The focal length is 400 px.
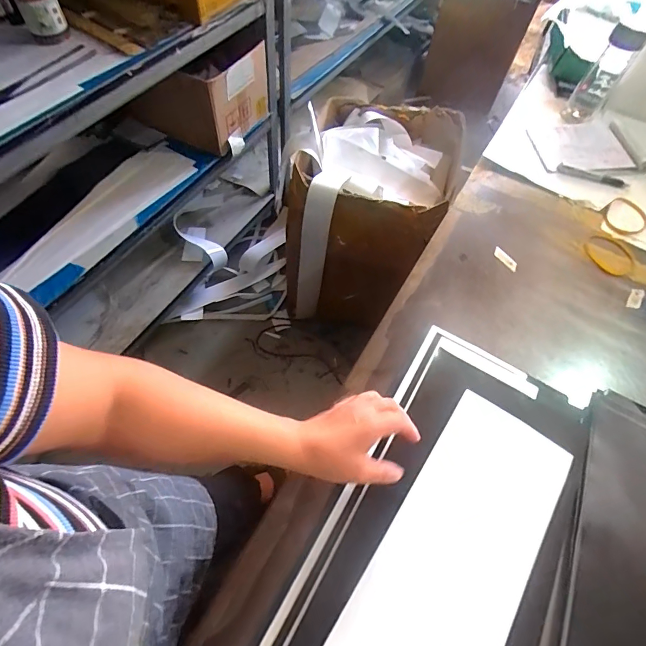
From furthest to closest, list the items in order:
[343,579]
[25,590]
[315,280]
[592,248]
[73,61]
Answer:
[315,280] → [73,61] → [592,248] → [343,579] → [25,590]

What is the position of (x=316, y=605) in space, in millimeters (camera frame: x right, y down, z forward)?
(-7, 286, 430)

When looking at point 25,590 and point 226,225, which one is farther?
point 226,225

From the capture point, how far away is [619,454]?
1.700 ft

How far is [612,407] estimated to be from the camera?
0.535 m

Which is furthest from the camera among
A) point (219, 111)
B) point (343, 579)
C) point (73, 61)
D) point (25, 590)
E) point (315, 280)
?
point (315, 280)

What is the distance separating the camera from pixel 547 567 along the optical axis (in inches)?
17.69

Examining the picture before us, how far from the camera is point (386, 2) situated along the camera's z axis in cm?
178.2

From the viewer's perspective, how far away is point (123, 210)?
4.521 ft

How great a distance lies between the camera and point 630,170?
2.594 ft

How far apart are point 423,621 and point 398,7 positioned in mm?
2292

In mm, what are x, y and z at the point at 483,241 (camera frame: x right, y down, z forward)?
(272, -140, 685)

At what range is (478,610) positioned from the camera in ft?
1.413

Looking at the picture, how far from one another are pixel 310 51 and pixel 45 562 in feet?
6.590

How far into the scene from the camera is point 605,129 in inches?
32.42

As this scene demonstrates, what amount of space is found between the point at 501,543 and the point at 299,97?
62.81 inches

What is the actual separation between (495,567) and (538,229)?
0.534m

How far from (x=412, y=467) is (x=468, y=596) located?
132 millimetres

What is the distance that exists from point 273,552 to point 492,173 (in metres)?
0.744

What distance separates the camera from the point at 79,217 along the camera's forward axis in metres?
1.347

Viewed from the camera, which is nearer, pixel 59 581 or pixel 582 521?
pixel 59 581

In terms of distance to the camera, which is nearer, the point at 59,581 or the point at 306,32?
the point at 59,581

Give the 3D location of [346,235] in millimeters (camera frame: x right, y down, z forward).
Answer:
(70, -267, 1204)
